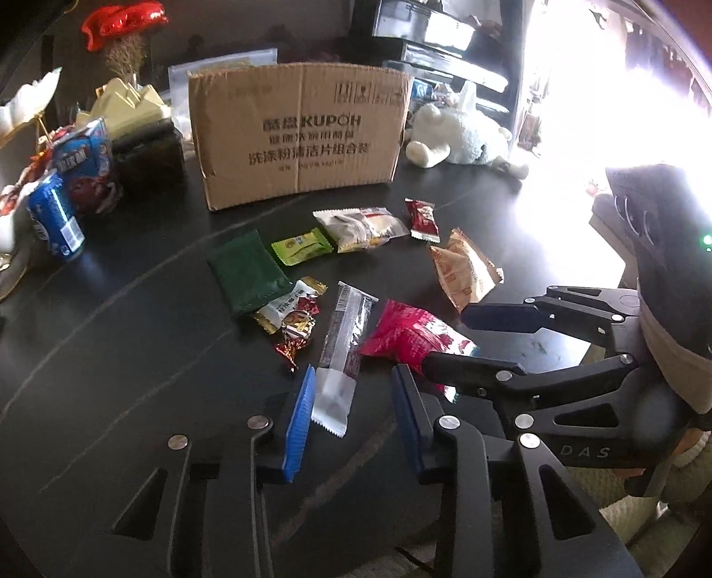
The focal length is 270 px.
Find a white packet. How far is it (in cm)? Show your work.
Location: (339, 362)
Endpoints: (321, 354), (359, 364)
Size in pixels = √((359 - 321)² + (364 - 354)²) = 39 px
True size ≈ 2.5 cm
Distance from the camera = focal length · true size / size in pixels = 270 · 2.5 / 39 = 17.3 cm
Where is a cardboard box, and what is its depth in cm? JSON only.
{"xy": [283, 129], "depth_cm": 21.9}
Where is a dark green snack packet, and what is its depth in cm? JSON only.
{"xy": [250, 279], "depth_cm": 19.7}
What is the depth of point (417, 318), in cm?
17.6
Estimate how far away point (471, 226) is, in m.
0.307
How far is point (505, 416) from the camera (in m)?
0.086
